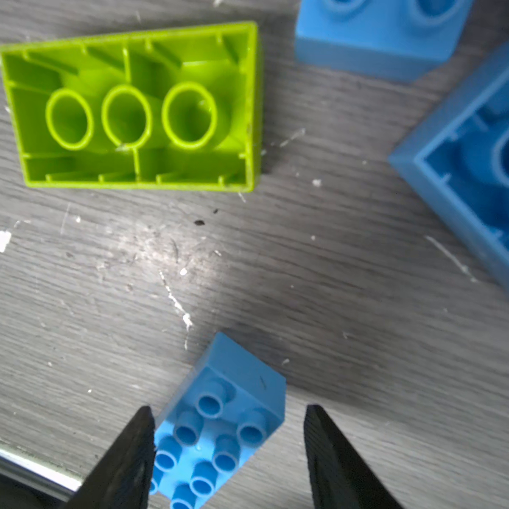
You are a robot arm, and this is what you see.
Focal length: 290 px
1. Along the gripper's pointing direction, how far is the fingertip plane from the light blue lego at pixel x=389, y=39? Report lengths in mm.
9 millimetres.
2. How far apart sideways are the gripper tips and the green lego at pixel x=118, y=112, and in what direction?
Options: right 27 millimetres | left 27 millimetres
left 27 millimetres
3. Please state the horizontal and vertical adjustment that aligns the gripper's axis with the light blue lego at pixel x=389, y=39.
Options: right 34 millimetres, down 98 millimetres | left 34 millimetres, down 98 millimetres | right 34 millimetres, up 98 millimetres | left 34 millimetres, up 98 millimetres
right 34 millimetres, up 98 millimetres
4. Quick check: fingertips to the green lego at pixel x=118, y=112, along the approach axis, how far?
Options: 18 millimetres | 8 millimetres
18 millimetres
